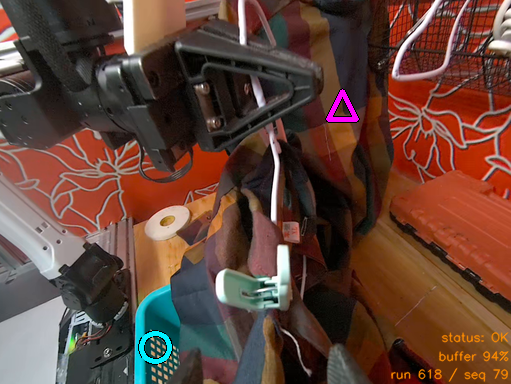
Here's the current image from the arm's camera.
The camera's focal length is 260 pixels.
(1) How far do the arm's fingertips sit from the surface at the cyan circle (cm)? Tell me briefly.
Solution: I'd put it at 33.6 centimetres.
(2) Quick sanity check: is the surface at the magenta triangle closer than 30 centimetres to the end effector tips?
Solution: no
